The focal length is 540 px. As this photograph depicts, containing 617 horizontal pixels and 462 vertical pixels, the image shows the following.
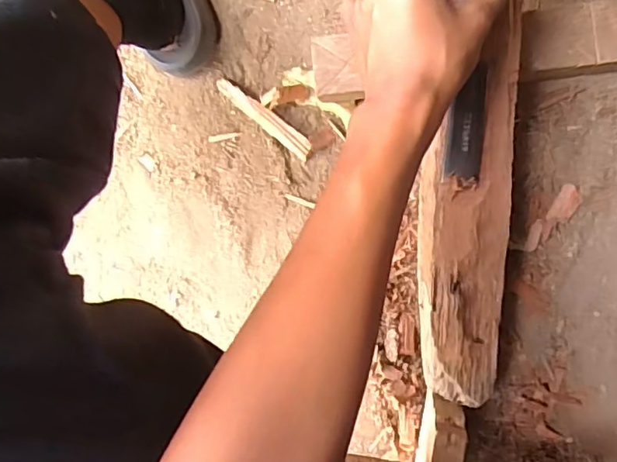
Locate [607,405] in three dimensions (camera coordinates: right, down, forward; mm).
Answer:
(273, 160, 488)

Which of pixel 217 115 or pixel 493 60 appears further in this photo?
pixel 217 115

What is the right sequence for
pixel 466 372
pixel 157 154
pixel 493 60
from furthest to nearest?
1. pixel 157 154
2. pixel 466 372
3. pixel 493 60

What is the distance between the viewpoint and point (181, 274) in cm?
55.9

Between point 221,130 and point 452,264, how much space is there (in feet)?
0.89

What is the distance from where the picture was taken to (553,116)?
18.49 inches

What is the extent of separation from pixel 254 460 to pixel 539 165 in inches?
14.51

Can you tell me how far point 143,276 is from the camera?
1.879 feet

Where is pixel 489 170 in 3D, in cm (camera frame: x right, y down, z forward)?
(13.3, -4.5, 39.5)

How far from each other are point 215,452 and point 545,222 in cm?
37.6

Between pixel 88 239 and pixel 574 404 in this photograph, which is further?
pixel 88 239

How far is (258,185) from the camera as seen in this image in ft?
1.77

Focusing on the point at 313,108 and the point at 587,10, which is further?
the point at 313,108

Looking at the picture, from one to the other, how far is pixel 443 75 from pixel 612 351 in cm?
34.1

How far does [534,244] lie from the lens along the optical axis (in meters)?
0.48

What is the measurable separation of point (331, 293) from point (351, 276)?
0.043 feet

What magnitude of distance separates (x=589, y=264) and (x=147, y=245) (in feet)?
1.41

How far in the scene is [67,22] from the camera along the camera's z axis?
352 mm

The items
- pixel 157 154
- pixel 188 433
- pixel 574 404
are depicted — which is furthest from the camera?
pixel 157 154

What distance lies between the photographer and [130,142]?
0.57 meters

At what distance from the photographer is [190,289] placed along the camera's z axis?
55.6 cm

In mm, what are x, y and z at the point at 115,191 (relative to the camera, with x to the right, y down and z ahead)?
(-204, -42, 583)

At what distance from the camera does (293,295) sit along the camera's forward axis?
0.24 m
